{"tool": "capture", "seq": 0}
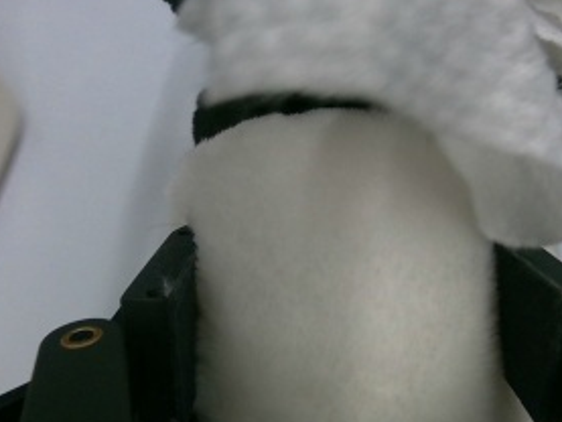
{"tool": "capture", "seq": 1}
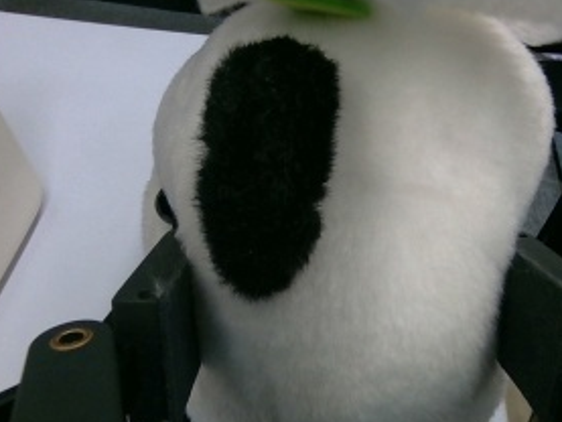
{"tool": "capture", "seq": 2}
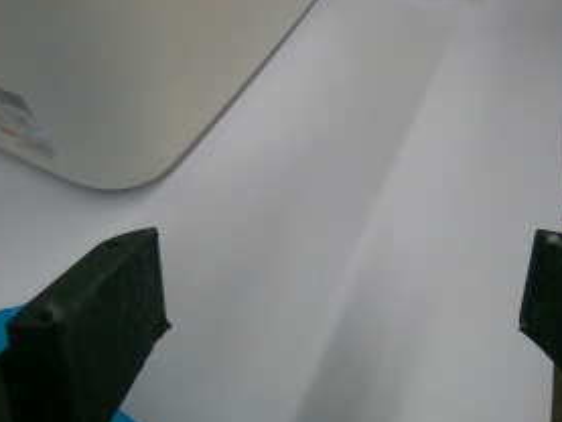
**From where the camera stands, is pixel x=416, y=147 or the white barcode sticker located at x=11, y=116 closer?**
white barcode sticker located at x=11, y=116

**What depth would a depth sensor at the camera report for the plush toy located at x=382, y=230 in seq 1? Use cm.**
7.4

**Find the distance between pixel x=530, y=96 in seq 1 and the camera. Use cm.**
7.5

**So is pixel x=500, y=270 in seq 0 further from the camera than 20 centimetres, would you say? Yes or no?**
No

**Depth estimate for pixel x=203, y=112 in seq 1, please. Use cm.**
8.7

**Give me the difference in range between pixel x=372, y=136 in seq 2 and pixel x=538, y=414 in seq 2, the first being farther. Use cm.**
7.3

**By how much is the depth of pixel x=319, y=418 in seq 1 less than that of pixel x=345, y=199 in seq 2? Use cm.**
14.3

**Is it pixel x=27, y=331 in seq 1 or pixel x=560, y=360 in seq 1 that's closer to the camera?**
pixel x=560, y=360 in seq 1

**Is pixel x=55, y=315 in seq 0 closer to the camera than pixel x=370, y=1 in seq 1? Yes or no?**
No

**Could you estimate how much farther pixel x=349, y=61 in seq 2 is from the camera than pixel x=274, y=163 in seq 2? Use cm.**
5.0

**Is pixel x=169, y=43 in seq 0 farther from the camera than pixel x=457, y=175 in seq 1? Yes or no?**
Yes

